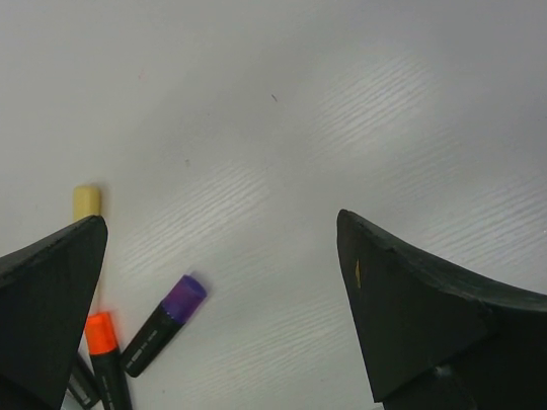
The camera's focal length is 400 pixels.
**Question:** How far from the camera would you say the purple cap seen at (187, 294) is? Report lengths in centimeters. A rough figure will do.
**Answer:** ~33 centimeters

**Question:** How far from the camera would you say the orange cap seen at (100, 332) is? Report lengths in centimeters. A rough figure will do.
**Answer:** ~35 centimeters

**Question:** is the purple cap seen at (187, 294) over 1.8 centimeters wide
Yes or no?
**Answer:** yes

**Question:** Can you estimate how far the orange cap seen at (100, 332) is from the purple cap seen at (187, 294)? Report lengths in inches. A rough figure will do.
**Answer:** ~4 inches

